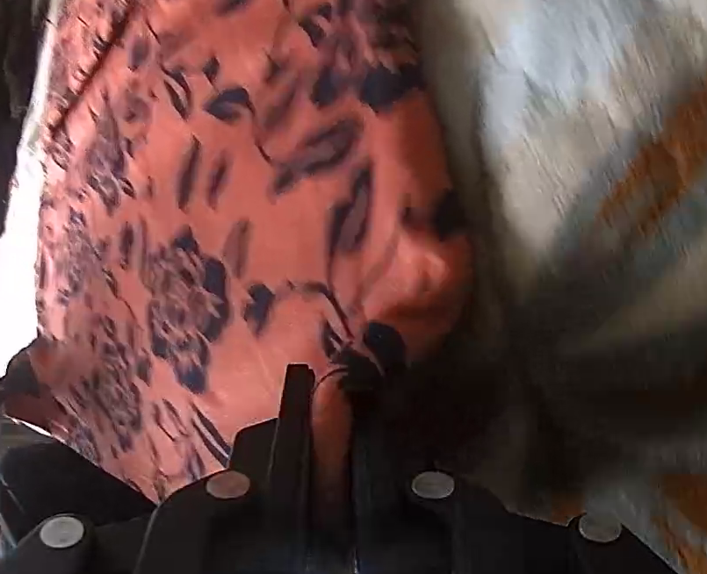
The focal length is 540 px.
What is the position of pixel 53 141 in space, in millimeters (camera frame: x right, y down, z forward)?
(-277, -129, 433)

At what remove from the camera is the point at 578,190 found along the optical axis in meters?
0.100

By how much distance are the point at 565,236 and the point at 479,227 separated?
0.89 inches

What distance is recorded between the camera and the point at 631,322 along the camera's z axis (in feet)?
0.306

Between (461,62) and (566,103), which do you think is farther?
(461,62)

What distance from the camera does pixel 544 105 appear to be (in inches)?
4.15

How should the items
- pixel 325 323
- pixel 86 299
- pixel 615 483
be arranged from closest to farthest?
pixel 615 483
pixel 325 323
pixel 86 299

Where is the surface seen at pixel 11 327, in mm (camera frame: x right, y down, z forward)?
(-444, 64, 610)

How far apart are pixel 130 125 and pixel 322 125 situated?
157mm

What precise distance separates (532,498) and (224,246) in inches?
5.40

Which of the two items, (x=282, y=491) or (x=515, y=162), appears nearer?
(x=282, y=491)

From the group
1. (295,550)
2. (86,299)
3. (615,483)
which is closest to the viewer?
(295,550)

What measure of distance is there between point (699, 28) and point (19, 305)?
0.666 meters

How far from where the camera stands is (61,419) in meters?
0.403

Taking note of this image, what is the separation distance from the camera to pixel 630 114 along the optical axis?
0.090 m

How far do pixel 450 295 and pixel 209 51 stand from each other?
154mm

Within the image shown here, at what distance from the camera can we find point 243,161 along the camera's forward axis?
7.45 inches

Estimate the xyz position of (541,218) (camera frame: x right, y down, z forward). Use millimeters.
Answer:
(39, -14, 108)

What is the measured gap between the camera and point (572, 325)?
0.104 metres

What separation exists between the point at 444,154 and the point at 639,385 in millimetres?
69

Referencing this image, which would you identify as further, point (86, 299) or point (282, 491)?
point (86, 299)

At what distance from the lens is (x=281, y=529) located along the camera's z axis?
7.9cm

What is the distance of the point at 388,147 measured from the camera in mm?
126
